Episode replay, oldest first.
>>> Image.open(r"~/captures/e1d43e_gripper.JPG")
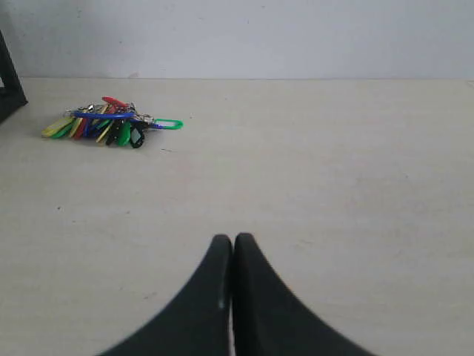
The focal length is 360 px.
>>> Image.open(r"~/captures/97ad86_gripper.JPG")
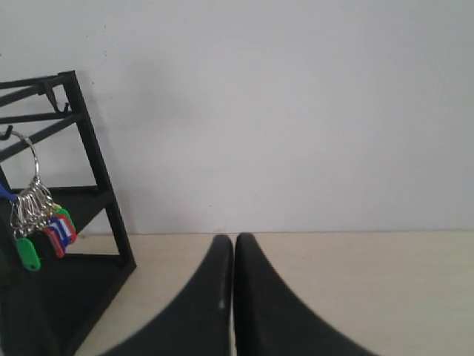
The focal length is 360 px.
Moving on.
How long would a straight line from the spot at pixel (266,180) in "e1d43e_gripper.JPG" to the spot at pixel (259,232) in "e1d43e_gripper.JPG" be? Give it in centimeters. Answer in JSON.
{"answer_cm": 8.6}
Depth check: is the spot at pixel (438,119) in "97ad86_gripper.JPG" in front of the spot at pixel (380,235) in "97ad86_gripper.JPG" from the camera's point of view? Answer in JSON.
{"answer": true}
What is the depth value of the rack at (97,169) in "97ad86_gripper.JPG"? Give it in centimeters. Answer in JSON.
{"answer_cm": 63.3}
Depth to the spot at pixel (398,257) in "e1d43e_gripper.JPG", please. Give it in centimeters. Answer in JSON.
{"answer_cm": 33.1}
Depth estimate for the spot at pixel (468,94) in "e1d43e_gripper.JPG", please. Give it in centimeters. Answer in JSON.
{"answer_cm": 60.8}
